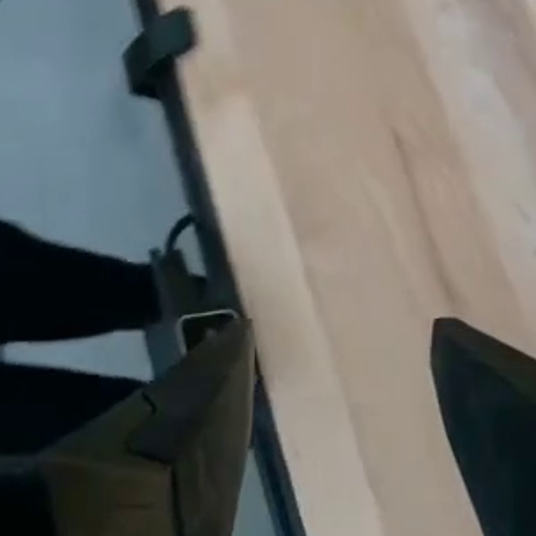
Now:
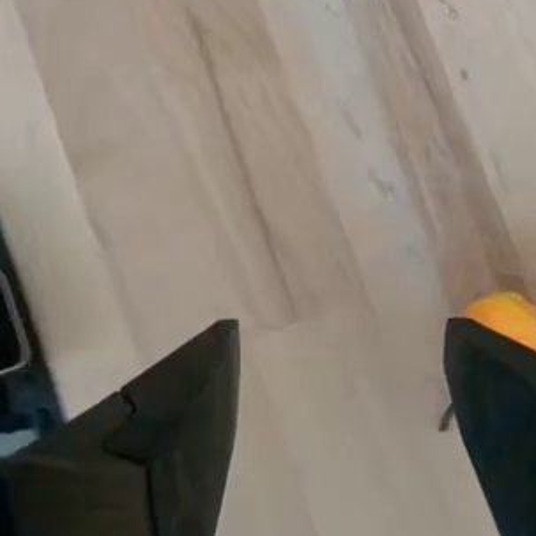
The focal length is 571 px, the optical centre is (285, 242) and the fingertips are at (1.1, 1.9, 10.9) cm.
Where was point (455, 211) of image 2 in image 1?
out of view
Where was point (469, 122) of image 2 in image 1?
out of view
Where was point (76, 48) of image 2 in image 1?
[304, 153]
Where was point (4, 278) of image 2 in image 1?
[238, 319]
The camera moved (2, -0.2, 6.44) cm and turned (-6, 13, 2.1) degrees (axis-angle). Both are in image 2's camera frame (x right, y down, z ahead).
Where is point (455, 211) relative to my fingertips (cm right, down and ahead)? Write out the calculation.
Match in image 1: out of view, so can't triangulate
Depth by eye ≈ 16.9 cm
Right of the camera = (x - centre x) * depth / focal length = (455 - 285) * 16.9 / 571 = 5.0 cm
Down from the camera = (y - centre y) * depth / focal length = (211 - 242) * 16.9 / 571 = -0.9 cm
Offset = (right, down, depth) - fingertips = (5.0, -0.9, 16.9) - (1.1, 1.9, 10.9) = (3.9, -2.8, 6.0) cm
If I closed now, would that point be between the fingertips? no
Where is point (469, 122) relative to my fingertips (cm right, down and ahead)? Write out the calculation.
Match in image 1: out of view, so can't triangulate
Depth by eye ≈ 16.4 cm
Right of the camera = (x - centre x) * depth / focal length = (469 - 285) * 16.4 / 571 = 5.3 cm
Down from the camera = (y - centre y) * depth / focal length = (122 - 242) * 16.4 / 571 = -3.4 cm
Offset = (right, down, depth) - fingertips = (5.3, -3.4, 16.4) - (1.1, 1.9, 10.9) = (4.2, -5.3, 5.5) cm
If I closed now, would that point be between the fingertips? no
